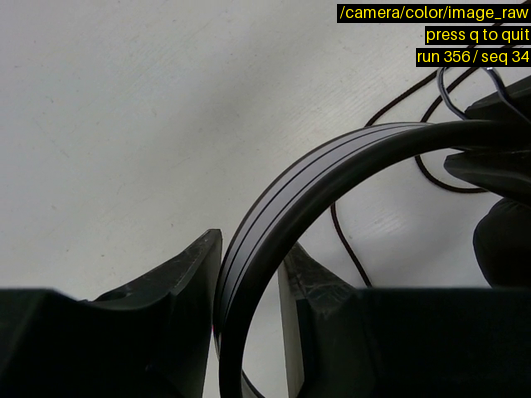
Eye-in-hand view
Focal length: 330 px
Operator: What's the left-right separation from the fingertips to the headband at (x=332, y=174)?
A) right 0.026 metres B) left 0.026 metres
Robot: A
